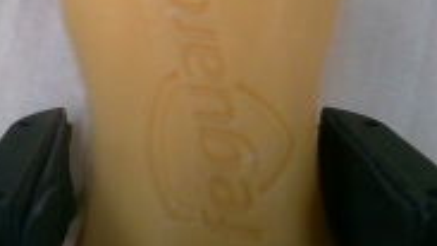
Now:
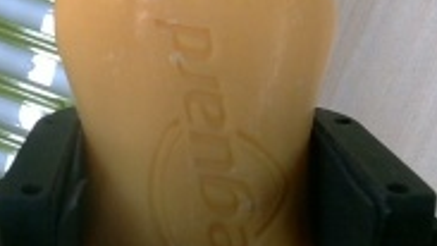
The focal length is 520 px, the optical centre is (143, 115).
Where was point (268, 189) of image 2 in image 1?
moved
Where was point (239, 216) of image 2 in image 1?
moved
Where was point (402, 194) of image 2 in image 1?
on the gripper
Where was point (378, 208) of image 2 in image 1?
on the gripper
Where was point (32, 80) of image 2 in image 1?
out of view
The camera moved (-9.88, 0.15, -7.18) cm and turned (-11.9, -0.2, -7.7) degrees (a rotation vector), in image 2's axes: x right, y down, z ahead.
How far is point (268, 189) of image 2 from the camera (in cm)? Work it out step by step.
In image 1: it moved, so can't triangulate
Depth by eye ~ 7.8 cm
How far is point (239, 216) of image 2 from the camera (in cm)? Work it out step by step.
In image 1: it moved, so can't triangulate
Depth by eye ~ 7.6 cm
